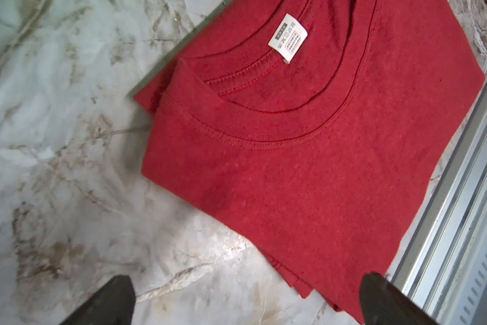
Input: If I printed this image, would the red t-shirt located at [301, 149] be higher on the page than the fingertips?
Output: Yes
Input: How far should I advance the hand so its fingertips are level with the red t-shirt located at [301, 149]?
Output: 8.8cm
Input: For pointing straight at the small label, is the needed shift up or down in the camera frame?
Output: Up
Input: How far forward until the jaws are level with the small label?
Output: 11.8cm
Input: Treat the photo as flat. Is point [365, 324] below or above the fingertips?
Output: Below
